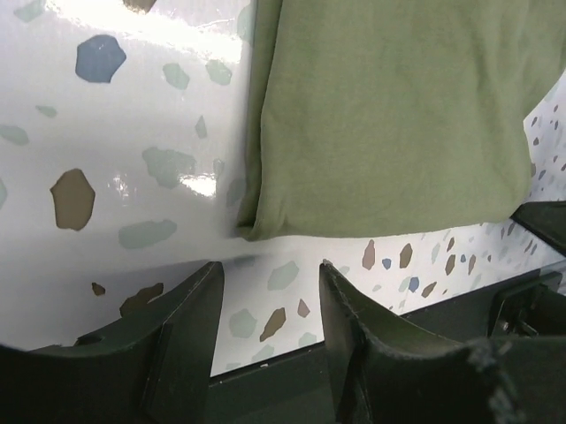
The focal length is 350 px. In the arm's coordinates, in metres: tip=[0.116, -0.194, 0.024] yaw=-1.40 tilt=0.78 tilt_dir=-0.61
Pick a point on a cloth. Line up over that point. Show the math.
Cloth: at (390, 106)
Spot straight below the gripper: (250, 258)
Gap right in the picture ≈ 0.081 m
Gap up in the picture ≈ 0.067 m
Picture right, in the arm's axes = (cos(yaw), sin(yaw)) = (cos(-1.40), sin(-1.40)) = (0.170, -0.985)
Picture up, in the arm's axes = (-sin(yaw), cos(yaw)) = (0.985, 0.170)
Move = gap right × picture right + gap up × picture up = 0.081 × (0.170, -0.985) + 0.067 × (0.985, 0.170) = (0.080, -0.068) m
Target = tip + move = (0.116, -0.194) + (0.080, -0.068) = (0.196, -0.262) m
Length of the move = √(0.080² + (-0.068)²) = 0.105 m
Lined up to begin with (within 0.02 m)? 0.105 ≥ 0.02, so no
